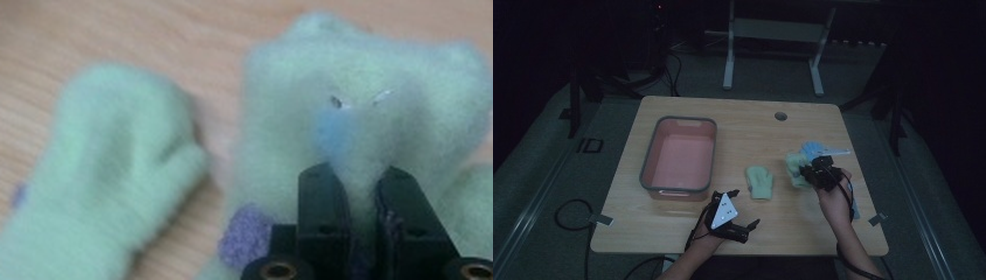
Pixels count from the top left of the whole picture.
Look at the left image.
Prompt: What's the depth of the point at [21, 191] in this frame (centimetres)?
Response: 21 cm

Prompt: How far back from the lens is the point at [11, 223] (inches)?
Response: 8 in

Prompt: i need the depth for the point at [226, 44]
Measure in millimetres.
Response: 258 mm

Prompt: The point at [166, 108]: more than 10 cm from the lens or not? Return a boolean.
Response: True

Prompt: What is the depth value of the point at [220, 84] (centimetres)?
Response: 24 cm

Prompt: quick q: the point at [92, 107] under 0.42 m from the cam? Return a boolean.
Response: True

